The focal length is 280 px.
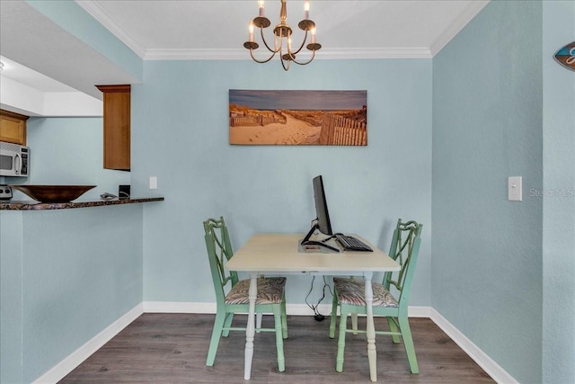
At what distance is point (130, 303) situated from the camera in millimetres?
2307

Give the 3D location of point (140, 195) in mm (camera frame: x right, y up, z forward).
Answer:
(-1282, -31, 2473)

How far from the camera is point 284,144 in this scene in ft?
7.95

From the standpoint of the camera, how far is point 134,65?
2.35 metres

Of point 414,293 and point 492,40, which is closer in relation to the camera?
point 492,40

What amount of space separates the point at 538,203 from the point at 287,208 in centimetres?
163

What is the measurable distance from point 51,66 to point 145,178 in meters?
1.08

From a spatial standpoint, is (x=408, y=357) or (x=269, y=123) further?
(x=269, y=123)

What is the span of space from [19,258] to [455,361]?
2516 millimetres

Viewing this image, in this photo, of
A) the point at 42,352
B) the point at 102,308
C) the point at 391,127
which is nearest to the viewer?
the point at 42,352

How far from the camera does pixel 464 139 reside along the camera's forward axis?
1961 millimetres

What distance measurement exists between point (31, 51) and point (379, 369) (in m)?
3.10

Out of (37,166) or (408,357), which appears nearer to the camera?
(408,357)

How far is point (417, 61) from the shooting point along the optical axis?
95.2 inches

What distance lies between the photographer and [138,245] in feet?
7.97

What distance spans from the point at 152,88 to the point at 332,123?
160cm

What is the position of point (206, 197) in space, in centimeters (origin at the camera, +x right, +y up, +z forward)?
(-71, -5, 247)

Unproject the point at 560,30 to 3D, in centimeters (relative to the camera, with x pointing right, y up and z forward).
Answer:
(124, 74, 129)

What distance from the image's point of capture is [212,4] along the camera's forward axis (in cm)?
184

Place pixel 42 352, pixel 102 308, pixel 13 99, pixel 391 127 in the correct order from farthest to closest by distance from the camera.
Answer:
pixel 13 99 > pixel 391 127 > pixel 102 308 > pixel 42 352

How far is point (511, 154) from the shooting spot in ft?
5.00

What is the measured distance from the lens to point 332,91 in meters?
2.42

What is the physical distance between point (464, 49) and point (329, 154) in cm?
119
